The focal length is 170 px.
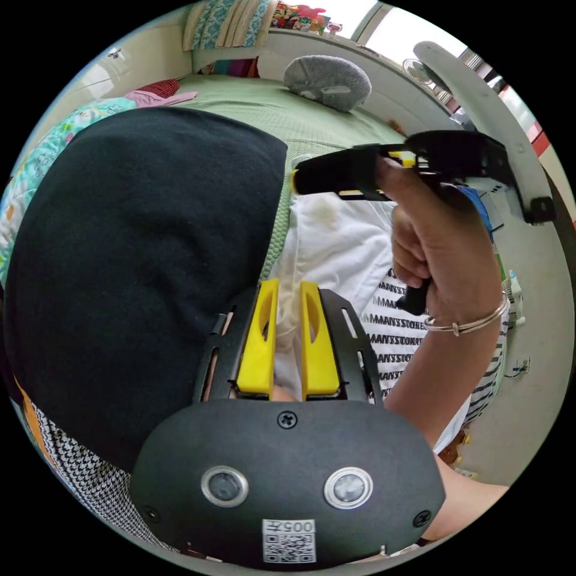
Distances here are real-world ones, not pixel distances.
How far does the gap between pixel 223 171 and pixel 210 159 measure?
23mm

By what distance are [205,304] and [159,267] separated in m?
0.051

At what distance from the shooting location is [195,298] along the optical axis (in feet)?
0.427

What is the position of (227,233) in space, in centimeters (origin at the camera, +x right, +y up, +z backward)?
(-6.2, 5.7, -15.3)

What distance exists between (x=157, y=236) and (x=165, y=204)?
0.106 feet

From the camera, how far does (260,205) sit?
17.8 cm

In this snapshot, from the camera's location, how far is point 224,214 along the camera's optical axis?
15.1cm

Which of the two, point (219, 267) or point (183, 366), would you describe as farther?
point (219, 267)

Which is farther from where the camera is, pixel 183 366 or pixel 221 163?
pixel 221 163

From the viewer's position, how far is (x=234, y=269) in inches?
6.18

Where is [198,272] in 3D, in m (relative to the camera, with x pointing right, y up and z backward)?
(-0.081, 0.016, -0.134)

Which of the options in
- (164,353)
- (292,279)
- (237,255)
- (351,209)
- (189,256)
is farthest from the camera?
(351,209)

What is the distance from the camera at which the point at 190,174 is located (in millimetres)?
130

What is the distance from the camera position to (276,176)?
0.643 ft

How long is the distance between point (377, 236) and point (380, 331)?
19.2 centimetres

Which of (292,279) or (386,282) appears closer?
(292,279)

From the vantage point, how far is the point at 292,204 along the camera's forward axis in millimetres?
261

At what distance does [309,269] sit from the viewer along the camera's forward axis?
0.248m

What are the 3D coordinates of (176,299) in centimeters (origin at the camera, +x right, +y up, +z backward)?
(-9.4, -0.7, -12.0)

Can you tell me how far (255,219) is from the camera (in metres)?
0.174

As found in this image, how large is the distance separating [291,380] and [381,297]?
0.222 meters

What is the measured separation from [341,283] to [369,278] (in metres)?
0.070

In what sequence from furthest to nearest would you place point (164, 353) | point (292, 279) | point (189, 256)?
point (292, 279) > point (189, 256) > point (164, 353)
